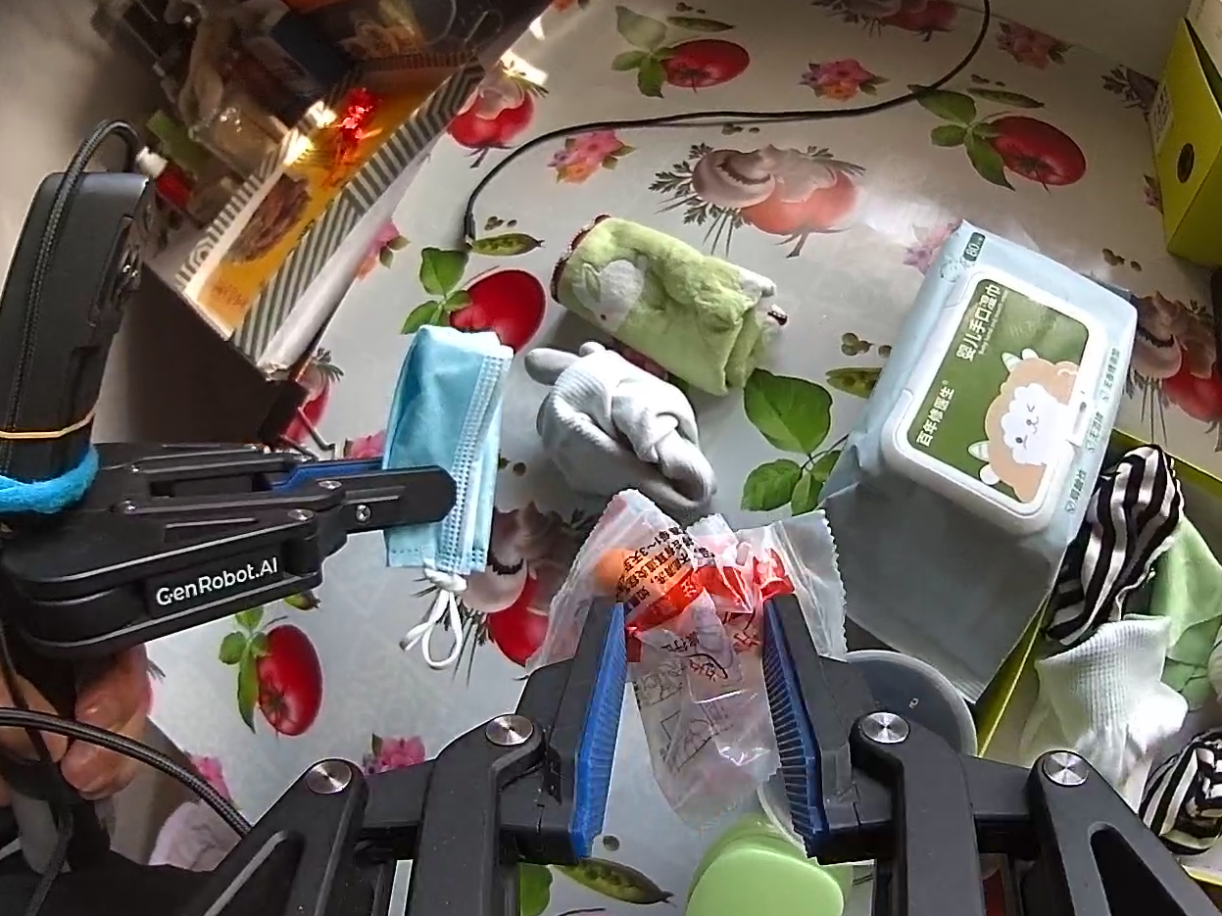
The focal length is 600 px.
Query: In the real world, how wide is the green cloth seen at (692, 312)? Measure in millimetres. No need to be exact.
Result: 56 millimeters.
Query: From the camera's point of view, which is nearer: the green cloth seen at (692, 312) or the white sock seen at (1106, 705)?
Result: The white sock.
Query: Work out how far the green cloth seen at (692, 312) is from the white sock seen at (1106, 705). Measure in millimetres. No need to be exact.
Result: 233 millimeters.
